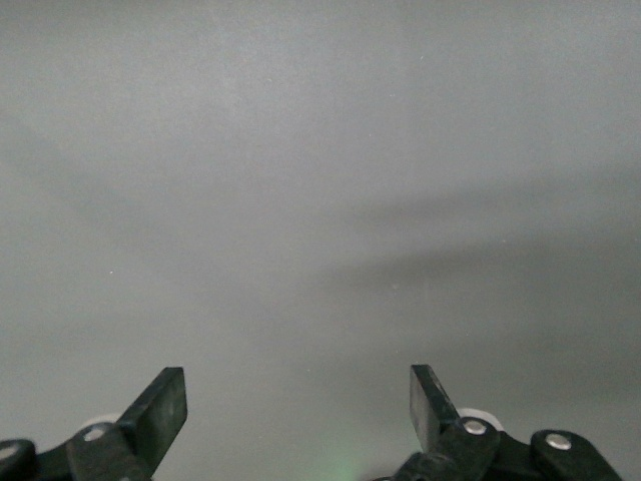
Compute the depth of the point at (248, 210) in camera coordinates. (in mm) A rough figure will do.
509 mm

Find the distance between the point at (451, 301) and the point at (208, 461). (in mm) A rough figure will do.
470 mm

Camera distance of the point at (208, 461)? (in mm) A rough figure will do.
635 mm

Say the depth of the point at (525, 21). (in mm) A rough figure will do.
437 mm

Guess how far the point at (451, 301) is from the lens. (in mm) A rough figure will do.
541 mm

